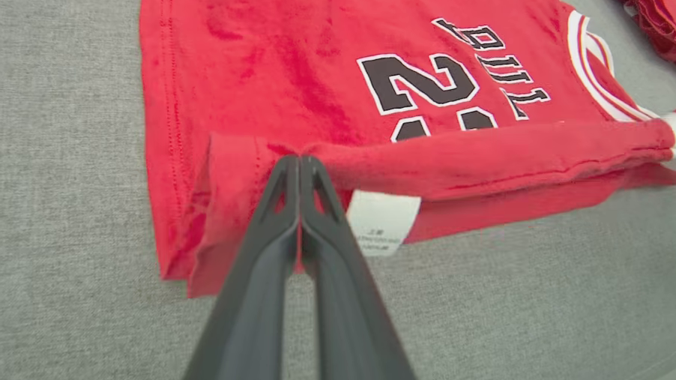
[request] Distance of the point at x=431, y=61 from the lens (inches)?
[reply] 11 inches
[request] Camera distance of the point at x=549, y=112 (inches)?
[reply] 12 inches
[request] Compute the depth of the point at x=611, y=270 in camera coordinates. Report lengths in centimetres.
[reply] 28 centimetres
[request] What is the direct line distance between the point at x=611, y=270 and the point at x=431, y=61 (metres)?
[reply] 0.19 metres
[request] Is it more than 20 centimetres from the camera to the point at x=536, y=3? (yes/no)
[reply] yes
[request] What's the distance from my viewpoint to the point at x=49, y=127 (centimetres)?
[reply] 15 centimetres
